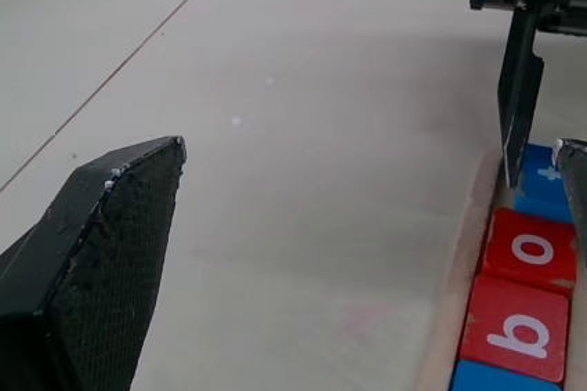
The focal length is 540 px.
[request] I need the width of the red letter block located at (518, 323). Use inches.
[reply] 1.2 in.
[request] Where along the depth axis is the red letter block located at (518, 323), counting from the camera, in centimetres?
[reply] 17.7 cm.
